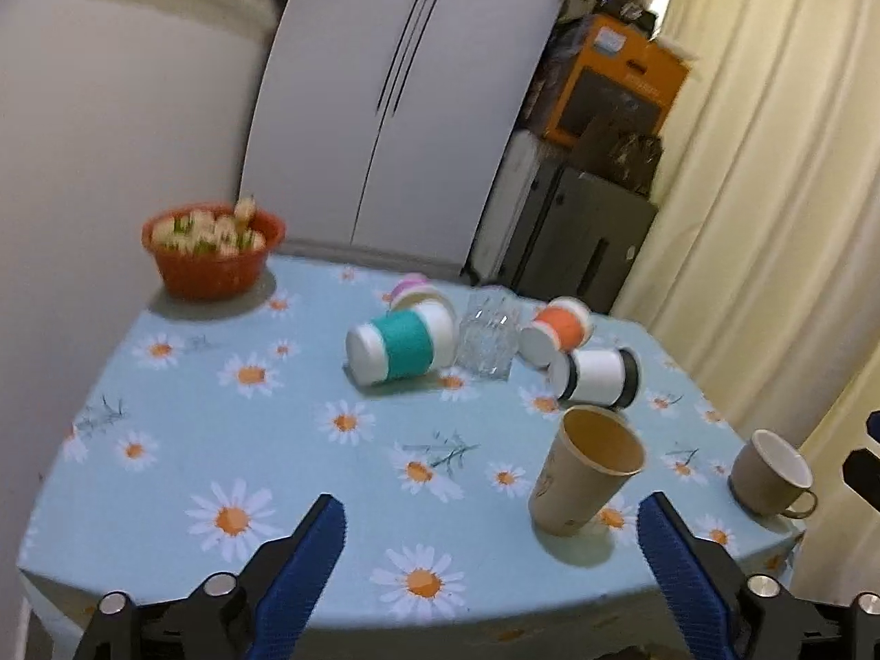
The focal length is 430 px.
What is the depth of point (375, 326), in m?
0.374
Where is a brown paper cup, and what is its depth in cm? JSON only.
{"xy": [581, 484], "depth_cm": 28.3}
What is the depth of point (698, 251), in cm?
117.6
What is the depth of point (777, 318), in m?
0.943
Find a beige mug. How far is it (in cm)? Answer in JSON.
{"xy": [768, 478], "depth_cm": 39.4}
